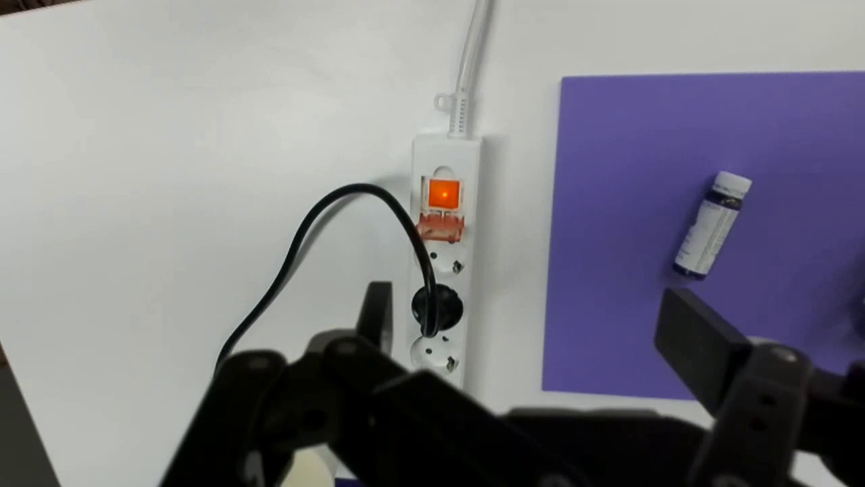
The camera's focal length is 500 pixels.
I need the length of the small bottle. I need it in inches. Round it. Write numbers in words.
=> Three inches
